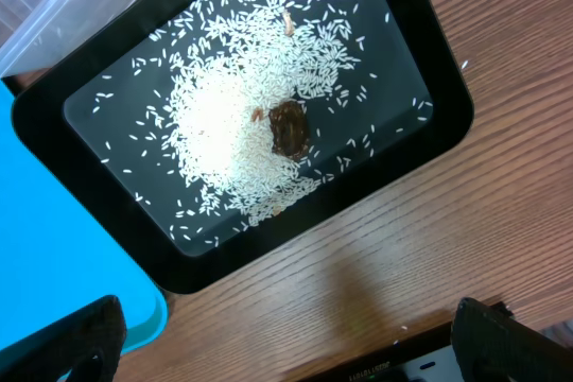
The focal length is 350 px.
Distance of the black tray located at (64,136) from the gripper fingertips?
0.247 m
